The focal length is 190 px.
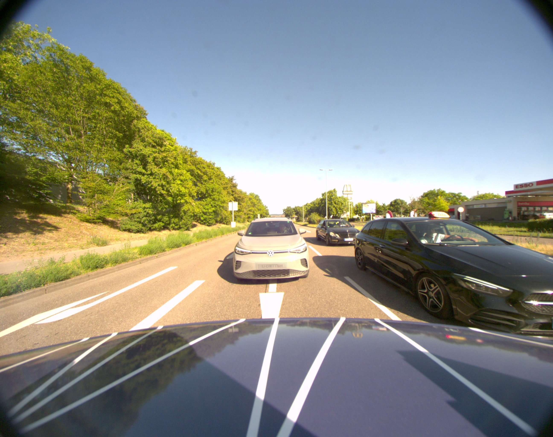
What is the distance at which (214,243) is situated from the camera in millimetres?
14747

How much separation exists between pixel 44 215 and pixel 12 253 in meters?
5.38

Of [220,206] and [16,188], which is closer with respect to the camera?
[16,188]

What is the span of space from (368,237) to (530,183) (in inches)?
1540

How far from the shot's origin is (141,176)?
14.3 m

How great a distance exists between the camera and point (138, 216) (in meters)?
14.2

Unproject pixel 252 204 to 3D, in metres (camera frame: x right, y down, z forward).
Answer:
(-9.39, -6.02, 74.07)

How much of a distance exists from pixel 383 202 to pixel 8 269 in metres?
73.1

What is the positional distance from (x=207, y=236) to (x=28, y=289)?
10646 mm

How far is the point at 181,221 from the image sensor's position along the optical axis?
65.3 ft

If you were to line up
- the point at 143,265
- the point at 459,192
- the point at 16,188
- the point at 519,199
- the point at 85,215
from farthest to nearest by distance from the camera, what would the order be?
the point at 459,192 → the point at 519,199 → the point at 85,215 → the point at 16,188 → the point at 143,265

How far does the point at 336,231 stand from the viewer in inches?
420

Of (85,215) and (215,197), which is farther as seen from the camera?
(215,197)

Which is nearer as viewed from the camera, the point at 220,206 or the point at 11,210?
the point at 11,210

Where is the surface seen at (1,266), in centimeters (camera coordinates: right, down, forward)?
(-959, 158, 675)

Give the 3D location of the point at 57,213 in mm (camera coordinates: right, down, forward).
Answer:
(-14313, -484, 12605)

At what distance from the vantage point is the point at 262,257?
14.1ft

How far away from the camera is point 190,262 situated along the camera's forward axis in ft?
26.9

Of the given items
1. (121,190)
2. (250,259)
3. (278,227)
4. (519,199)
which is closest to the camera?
(250,259)

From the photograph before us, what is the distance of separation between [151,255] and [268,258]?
6798 mm

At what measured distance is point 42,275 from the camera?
5734mm

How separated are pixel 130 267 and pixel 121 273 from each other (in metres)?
0.45

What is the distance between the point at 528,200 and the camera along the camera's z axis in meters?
34.2
